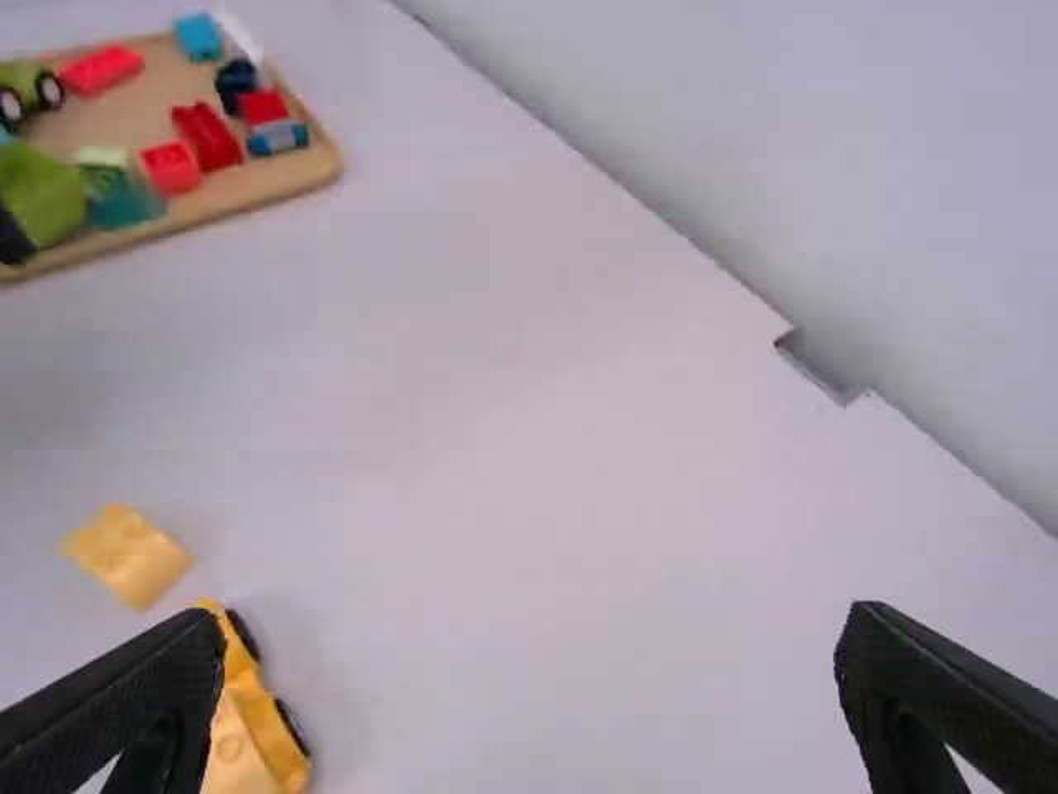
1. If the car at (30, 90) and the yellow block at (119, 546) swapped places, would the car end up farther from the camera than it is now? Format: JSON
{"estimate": "no"}
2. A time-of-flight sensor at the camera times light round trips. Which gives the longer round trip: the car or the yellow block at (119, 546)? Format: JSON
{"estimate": "the car"}
